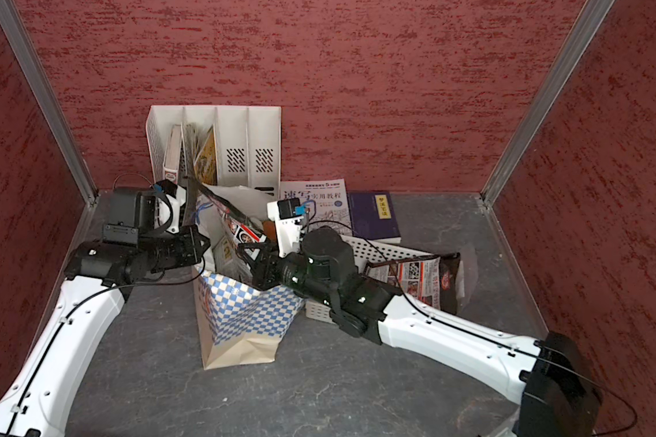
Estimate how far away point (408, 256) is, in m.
1.01
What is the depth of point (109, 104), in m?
1.05
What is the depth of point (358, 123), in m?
1.09
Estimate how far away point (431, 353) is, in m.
0.53
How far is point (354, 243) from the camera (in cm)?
103.1
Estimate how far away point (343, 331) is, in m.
0.60
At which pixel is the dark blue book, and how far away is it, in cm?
(372, 215), 120.6 cm
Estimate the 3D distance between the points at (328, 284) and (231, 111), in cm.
62.5
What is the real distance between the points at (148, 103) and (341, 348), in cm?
75.4
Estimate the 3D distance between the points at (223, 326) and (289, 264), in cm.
19.1
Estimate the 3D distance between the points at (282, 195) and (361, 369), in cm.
53.6
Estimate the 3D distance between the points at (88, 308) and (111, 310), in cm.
3.2
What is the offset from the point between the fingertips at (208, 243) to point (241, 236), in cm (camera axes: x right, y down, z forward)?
6.3, -1.4, -3.8
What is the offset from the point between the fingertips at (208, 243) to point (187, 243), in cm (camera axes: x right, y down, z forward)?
-1.8, -0.3, -10.5
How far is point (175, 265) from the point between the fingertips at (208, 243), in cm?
10.9
